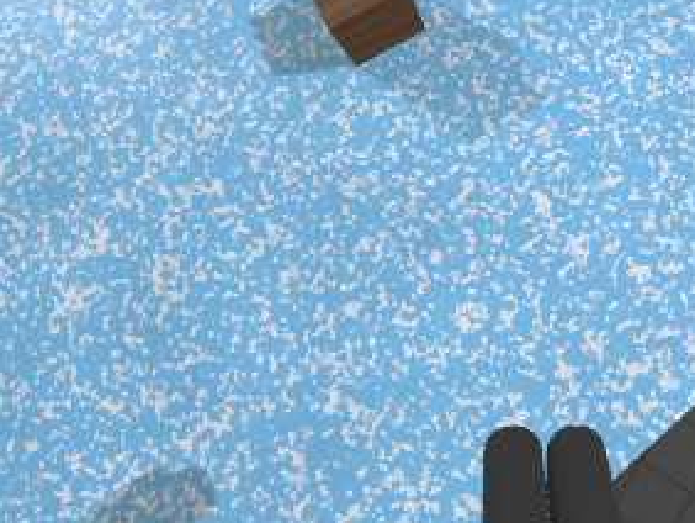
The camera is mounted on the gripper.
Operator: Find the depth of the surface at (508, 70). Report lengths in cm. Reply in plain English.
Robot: 28.9 centimeters.
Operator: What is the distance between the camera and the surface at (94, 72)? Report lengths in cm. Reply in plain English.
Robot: Depth: 36.4 centimeters.
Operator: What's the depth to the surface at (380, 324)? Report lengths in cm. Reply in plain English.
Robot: It's about 29.5 centimeters away.
